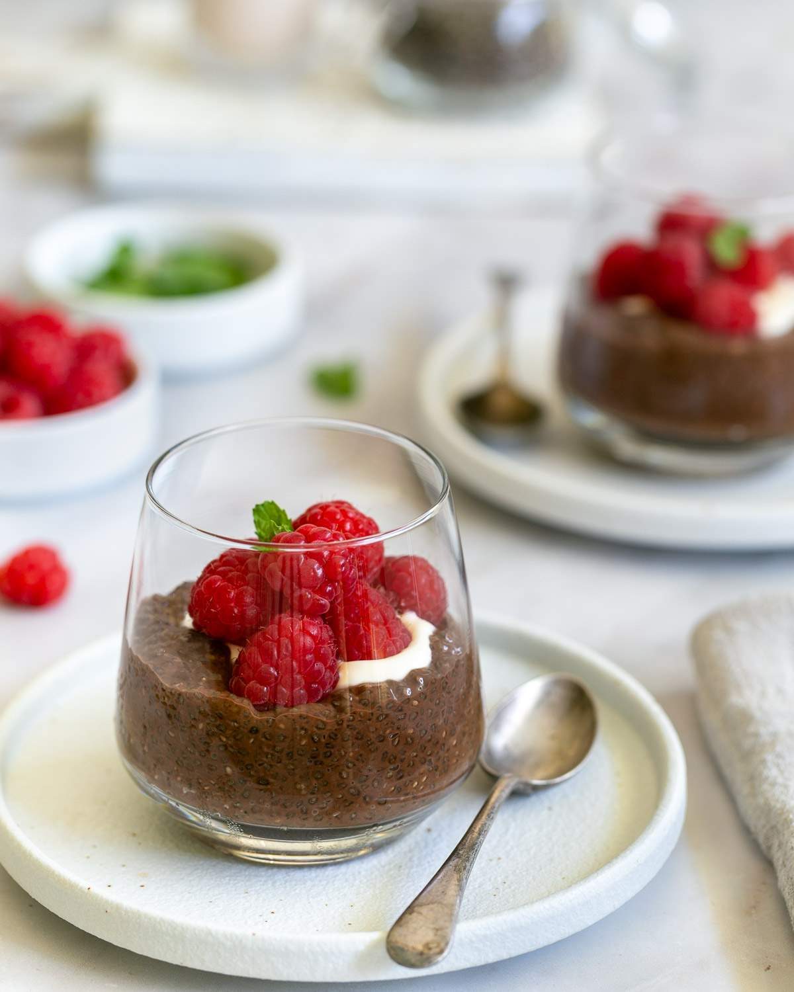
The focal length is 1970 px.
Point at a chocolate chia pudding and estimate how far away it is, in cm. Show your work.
Pixel: (299, 741)
Endpoints: (120, 711), (474, 753)
Span in the image = sqrt((474 - 120)^2 + (753 - 711)^2) = 356 px
True span ≈ 7.3 cm
Distance = focal length * true span / span in the image = 1970 * 7.3 / 356 = 40.4 cm
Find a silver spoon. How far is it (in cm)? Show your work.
Pixel: (519, 766)
Endpoints: (402, 962), (575, 678)
Span in the image = sqrt((575 - 402)^2 + (962 - 678)^2) = 333 px
True span ≈ 7.7 cm
Distance = focal length * true span / span in the image = 1970 * 7.7 / 333 = 45.6 cm
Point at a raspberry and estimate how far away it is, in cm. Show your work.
Pixel: (287, 664)
Endpoints: (230, 690), (333, 642)
Span in the image = sqrt((333 - 230)^2 + (690 - 642)^2) = 114 px
True span ≈ 2.3 cm
Distance = focal length * true span / span in the image = 1970 * 2.3 / 114 = 39.7 cm
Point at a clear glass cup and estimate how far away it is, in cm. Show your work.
Pixel: (367, 692)
Endpoints: (299, 418), (302, 862)
Span in the image = sqrt((302 - 299)^2 + (862 - 418)^2) = 444 px
True span ≈ 9.2 cm
Distance = focal length * true span / span in the image = 1970 * 9.2 / 444 = 40.8 cm
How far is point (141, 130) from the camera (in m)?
0.886
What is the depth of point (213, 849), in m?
0.426
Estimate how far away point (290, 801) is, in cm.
40.2
